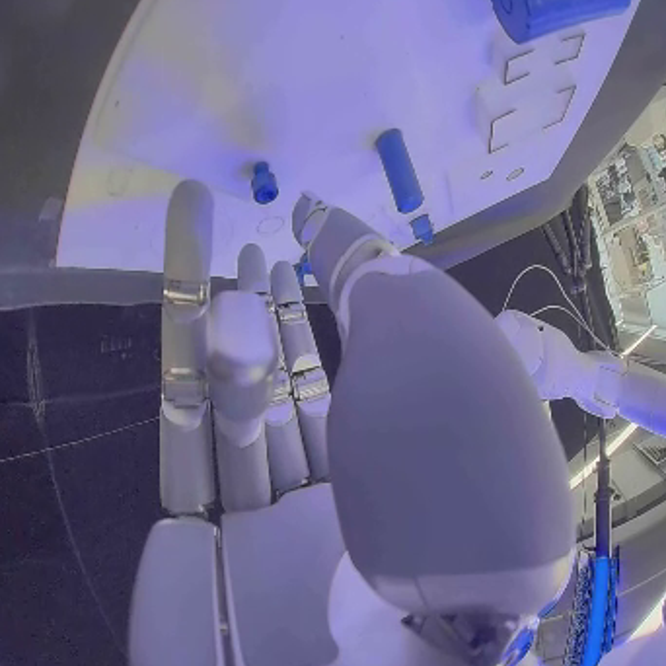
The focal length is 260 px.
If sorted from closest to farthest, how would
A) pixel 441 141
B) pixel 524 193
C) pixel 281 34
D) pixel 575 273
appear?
pixel 281 34, pixel 441 141, pixel 524 193, pixel 575 273

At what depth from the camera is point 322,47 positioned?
0.085 meters

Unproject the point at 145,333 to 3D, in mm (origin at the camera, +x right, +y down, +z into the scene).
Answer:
(-506, 5, 611)

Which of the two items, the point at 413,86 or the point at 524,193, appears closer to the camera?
the point at 413,86

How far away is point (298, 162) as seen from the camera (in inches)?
5.81

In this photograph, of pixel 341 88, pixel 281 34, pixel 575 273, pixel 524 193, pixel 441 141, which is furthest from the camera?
pixel 575 273

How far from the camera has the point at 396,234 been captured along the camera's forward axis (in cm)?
30.5

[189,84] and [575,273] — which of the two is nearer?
[189,84]

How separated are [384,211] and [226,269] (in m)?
0.162

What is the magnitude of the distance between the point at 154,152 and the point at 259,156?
2.25 inches

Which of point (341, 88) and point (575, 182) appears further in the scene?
point (575, 182)

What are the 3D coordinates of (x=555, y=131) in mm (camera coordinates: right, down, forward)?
(208, -154, 163)

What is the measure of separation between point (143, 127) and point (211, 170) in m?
0.046

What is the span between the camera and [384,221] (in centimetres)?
26.4

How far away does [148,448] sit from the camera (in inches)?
22.46

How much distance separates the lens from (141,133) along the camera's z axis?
86mm

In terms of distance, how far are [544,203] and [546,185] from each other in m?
0.125

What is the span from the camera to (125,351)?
1.865ft

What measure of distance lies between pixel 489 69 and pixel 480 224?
0.334 m

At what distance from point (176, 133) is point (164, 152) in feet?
0.038

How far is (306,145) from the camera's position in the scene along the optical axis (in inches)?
5.35

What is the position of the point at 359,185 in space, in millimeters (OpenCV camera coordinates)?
(20, -92, 193)

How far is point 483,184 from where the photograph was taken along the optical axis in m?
0.236
